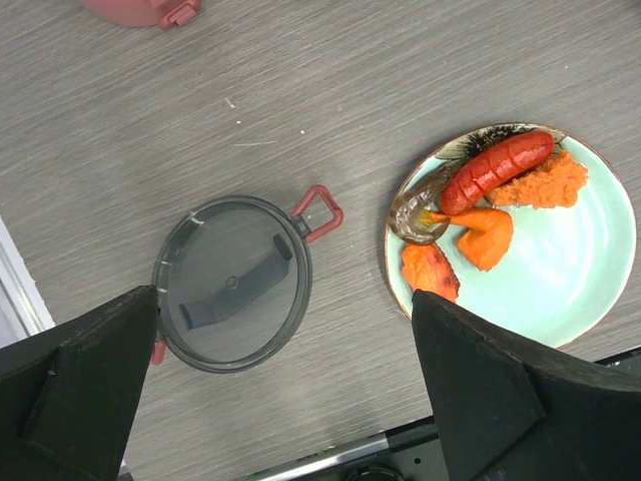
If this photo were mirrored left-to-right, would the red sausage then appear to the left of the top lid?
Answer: yes
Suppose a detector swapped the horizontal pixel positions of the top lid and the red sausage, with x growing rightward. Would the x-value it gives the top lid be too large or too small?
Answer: too large
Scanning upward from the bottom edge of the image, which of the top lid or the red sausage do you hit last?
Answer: the red sausage
